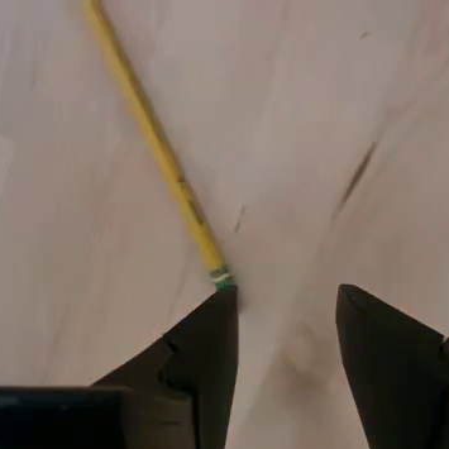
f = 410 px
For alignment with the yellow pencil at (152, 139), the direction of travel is left.
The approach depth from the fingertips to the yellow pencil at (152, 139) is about 75 mm.
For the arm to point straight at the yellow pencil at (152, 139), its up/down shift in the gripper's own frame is 33 mm up.
